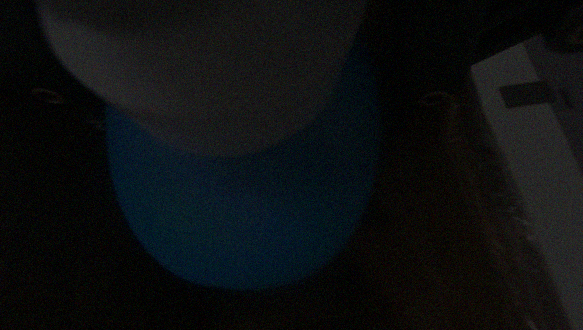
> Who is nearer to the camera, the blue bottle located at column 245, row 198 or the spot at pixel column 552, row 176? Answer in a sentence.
Of the blue bottle located at column 245, row 198 and the spot at pixel column 552, row 176, the camera is closer to the blue bottle located at column 245, row 198.
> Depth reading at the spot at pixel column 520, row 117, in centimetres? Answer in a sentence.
The camera's distance to the spot at pixel column 520, row 117 comes out to 25.7 cm.
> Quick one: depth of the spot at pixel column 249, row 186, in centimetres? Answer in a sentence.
The spot at pixel column 249, row 186 appears at a camera distance of 8.0 cm.
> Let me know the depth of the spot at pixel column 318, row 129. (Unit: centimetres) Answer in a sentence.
Along the camera's viewing axis, the spot at pixel column 318, row 129 is 8.2 cm out.
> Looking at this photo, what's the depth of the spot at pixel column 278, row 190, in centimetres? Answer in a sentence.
The camera is separated from the spot at pixel column 278, row 190 by 8.0 cm.
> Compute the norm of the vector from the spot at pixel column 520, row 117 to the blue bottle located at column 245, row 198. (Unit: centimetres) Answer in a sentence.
The vector from the spot at pixel column 520, row 117 to the blue bottle located at column 245, row 198 has a length of 28.0 cm.
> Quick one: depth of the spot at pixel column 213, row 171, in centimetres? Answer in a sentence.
The spot at pixel column 213, row 171 lies at roughly 8.0 cm from the camera.
